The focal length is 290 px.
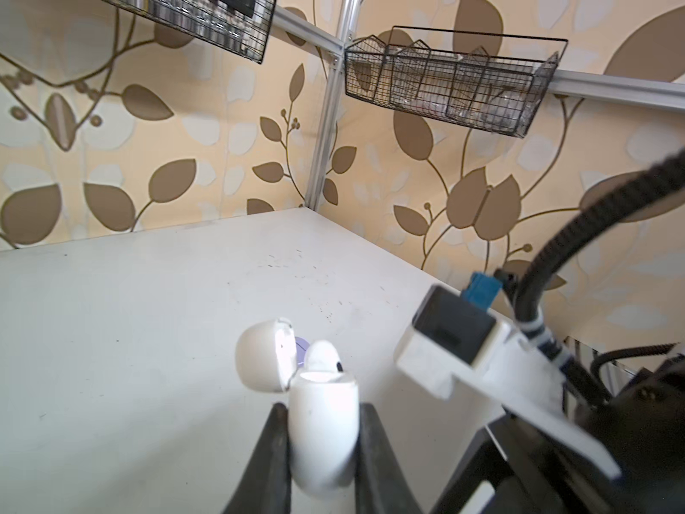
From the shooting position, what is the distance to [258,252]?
0.581 meters

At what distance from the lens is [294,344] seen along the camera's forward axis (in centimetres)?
9.1

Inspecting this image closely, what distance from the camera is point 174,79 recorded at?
502 millimetres

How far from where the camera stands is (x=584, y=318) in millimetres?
605

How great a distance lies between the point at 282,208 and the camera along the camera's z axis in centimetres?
86.8

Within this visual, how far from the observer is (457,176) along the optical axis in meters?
0.690

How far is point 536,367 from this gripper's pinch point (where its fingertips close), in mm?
109

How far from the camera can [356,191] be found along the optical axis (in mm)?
860

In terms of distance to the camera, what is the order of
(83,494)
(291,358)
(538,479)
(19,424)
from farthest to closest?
(19,424) → (83,494) → (538,479) → (291,358)

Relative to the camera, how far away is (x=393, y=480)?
0.216 ft

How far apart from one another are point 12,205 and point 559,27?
943 mm

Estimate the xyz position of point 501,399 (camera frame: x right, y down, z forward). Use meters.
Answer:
(0.069, 0.058, 0.131)

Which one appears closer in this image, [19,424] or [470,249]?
[19,424]

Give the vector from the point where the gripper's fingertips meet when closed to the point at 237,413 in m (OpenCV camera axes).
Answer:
(-0.102, 0.101, 0.195)

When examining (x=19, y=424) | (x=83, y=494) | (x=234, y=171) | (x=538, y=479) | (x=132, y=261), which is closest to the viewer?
(x=538, y=479)

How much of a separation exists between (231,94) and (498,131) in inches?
21.49

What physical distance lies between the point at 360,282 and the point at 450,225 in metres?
0.292

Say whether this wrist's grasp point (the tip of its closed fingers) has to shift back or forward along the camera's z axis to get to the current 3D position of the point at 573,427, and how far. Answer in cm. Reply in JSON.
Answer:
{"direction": "forward", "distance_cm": 3.1}

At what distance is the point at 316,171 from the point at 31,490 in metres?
0.820

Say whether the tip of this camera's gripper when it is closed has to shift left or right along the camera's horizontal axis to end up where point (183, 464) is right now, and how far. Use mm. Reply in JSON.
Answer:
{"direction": "left", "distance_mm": 131}

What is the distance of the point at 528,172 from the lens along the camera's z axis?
24.05 inches

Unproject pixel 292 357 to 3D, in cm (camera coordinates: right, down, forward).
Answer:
(-1.6, 2.9, 8.9)

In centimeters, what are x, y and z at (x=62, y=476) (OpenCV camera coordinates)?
(-21.8, 15.9, 20.9)

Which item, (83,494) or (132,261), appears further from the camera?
(132,261)

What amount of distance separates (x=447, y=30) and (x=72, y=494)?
0.861m

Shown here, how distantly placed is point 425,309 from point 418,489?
0.229m

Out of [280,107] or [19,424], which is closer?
[19,424]
